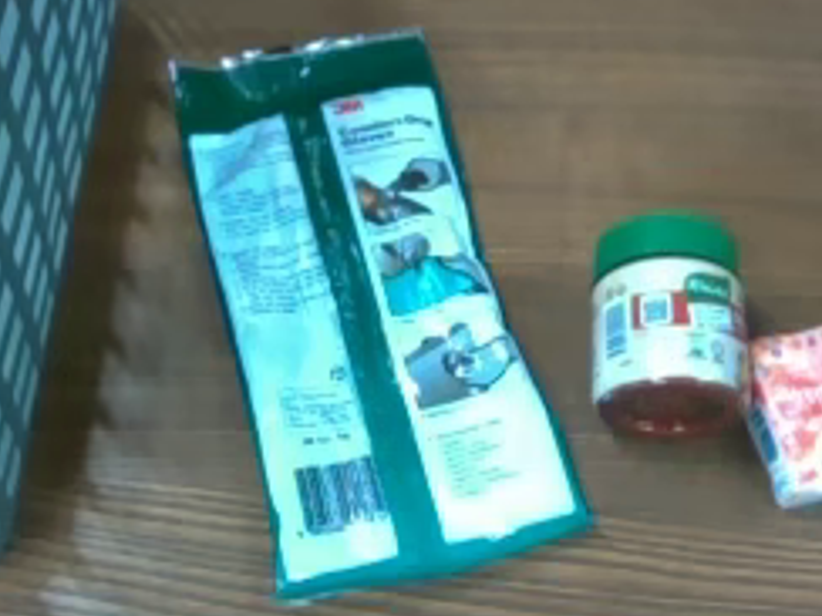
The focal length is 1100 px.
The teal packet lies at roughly 49 cm from the camera.
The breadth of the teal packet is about 12 cm.
